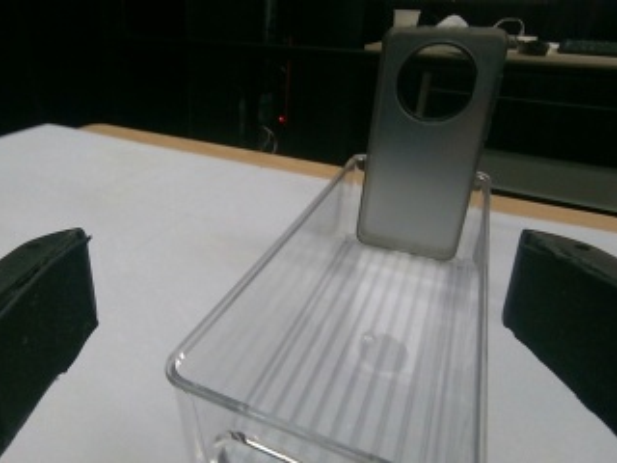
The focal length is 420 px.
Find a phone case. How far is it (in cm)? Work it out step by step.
Position in the image: (427, 145)
Endpoints: (415, 254), (447, 27)
Span in the image = sqrt((447 - 415)^2 + (254 - 27)^2) = 229 px
Physical span: about 16.8 cm
Depth = focal length * physical span / span in the image = 420 * 16.8 / 229 = 30.8 cm
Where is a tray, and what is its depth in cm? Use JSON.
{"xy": [241, 319], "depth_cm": 19.3}
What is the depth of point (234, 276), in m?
0.32
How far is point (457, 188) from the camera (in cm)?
31.1
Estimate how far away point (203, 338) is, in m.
0.16
